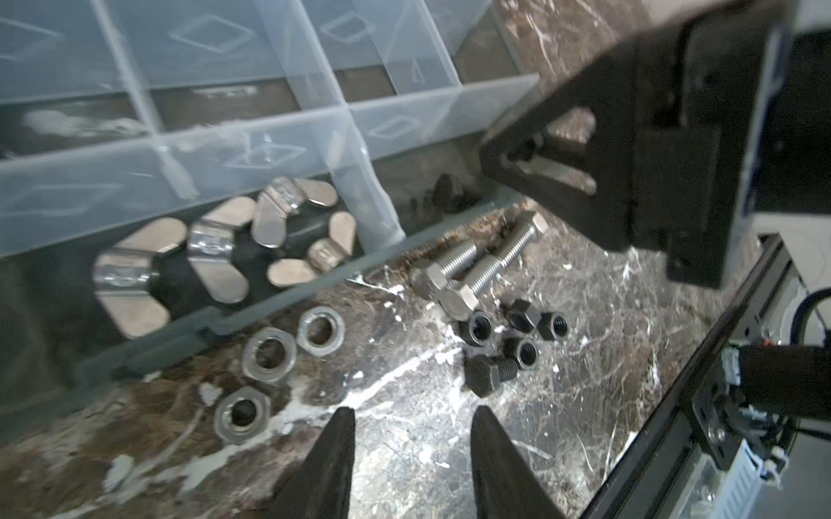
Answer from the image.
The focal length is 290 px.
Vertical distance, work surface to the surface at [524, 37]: 0.000 meters.
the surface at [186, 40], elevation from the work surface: 0.033 meters.
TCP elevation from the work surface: 0.081 meters.
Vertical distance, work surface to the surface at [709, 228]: 0.136 meters.
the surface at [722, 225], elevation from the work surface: 0.139 meters.
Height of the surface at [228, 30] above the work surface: 0.038 meters.
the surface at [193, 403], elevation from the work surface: 0.000 meters.
